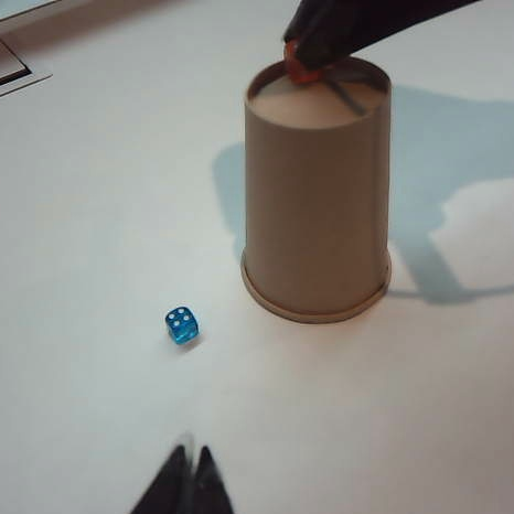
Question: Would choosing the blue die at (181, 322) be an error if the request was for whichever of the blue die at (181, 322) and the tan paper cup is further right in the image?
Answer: yes

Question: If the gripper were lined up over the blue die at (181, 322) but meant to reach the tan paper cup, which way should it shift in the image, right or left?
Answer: right

